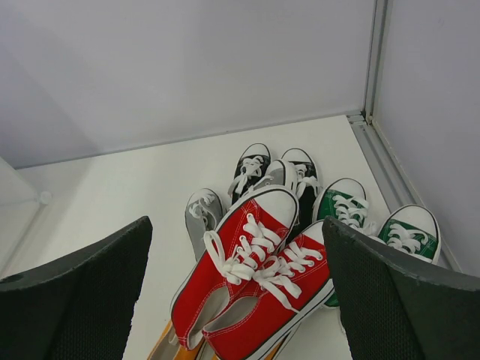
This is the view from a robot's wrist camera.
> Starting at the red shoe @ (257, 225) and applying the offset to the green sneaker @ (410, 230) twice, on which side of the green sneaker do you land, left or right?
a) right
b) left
a
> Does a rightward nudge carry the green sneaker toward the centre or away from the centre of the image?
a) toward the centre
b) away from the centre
b
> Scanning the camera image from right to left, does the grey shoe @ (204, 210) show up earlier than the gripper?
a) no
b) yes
a
